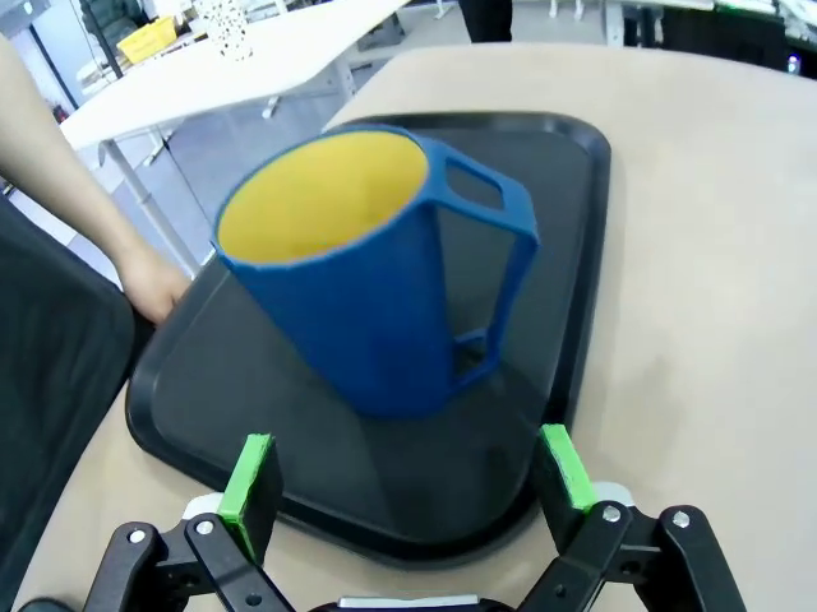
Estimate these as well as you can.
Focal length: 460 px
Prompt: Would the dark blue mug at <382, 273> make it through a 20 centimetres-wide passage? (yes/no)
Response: yes

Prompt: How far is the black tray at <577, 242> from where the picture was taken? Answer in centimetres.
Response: 26

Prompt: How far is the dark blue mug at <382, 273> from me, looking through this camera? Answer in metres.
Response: 0.13

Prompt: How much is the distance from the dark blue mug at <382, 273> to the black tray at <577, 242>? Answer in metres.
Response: 0.17

